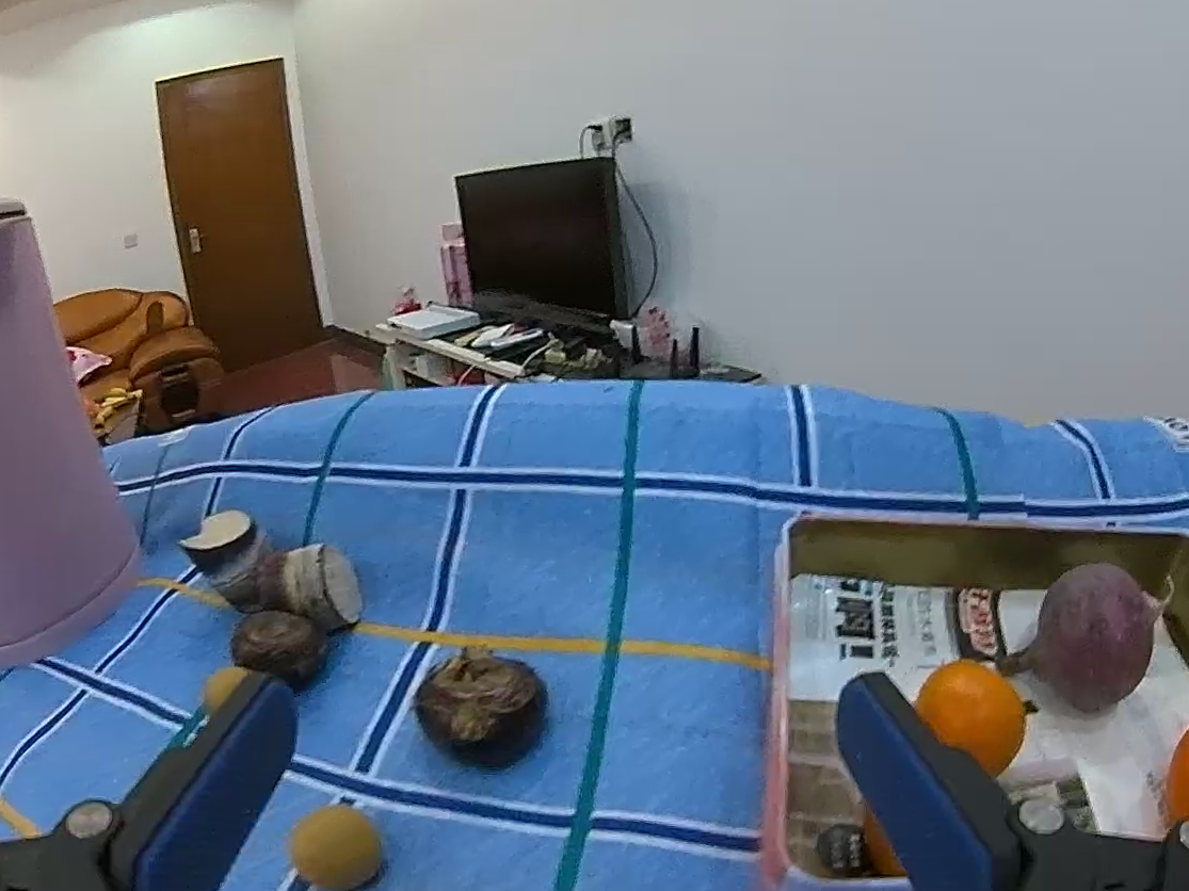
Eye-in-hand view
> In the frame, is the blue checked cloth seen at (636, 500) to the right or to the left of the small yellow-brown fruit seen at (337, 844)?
right
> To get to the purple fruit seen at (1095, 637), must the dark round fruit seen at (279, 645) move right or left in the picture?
right
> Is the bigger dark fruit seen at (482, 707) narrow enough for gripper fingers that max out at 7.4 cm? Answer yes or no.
yes
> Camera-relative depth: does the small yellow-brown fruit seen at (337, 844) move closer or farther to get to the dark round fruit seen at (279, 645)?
farther
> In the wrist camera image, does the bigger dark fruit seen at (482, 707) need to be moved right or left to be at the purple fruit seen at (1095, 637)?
right
